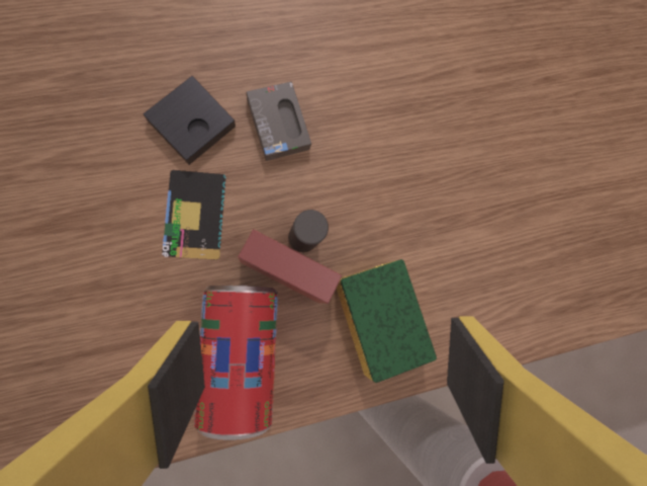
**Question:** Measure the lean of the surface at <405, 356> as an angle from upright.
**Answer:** Approximately 90 deg.

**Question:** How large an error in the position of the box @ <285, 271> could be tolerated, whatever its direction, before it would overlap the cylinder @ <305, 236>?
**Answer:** Approximately 0.4 inches.

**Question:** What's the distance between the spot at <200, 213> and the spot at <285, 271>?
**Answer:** Approximately 4.6 inches.

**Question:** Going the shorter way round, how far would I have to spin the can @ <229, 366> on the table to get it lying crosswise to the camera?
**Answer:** Approximately 88 deg.

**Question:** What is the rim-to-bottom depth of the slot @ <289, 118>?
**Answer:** Approximately 0.3 inches.

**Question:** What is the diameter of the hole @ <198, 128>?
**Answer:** Approximately 0.8 inches.

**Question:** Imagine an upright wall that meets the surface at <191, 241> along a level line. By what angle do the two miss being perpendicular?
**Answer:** Approximately 0 deg.

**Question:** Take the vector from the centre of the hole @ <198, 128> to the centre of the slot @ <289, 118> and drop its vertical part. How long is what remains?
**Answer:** Approximately 3.5 inches.

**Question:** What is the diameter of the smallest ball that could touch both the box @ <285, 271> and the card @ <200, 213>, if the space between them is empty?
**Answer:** Approximately 0.8 inches.

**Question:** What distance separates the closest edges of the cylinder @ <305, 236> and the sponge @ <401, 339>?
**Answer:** Approximately 1.5 inches.

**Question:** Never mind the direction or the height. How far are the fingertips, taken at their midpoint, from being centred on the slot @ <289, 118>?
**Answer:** Approximately 7.6 inches.

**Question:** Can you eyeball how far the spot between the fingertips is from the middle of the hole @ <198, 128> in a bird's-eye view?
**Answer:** Approximately 7.7 inches.

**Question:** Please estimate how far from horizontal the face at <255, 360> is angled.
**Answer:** Approximately 29 deg.

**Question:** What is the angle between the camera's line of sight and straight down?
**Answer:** Approximately 11 deg.

